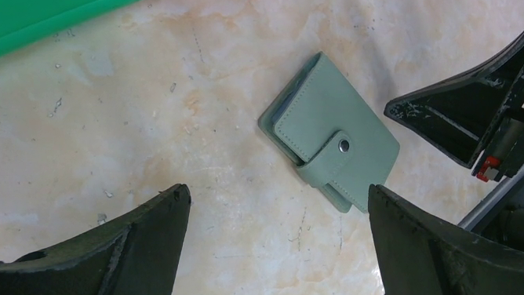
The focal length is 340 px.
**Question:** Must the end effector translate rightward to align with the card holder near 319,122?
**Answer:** yes

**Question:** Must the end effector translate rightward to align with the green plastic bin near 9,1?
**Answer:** no

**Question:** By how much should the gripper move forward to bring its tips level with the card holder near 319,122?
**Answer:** 89 mm

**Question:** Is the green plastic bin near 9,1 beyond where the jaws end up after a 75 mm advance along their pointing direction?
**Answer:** no

